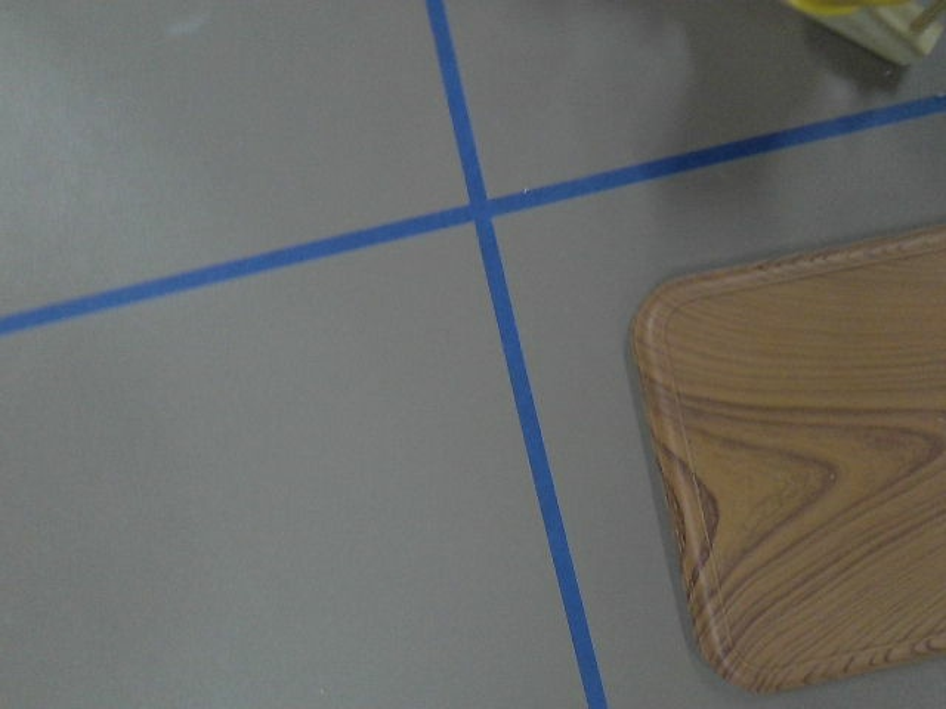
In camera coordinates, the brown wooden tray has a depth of 35.3 cm.
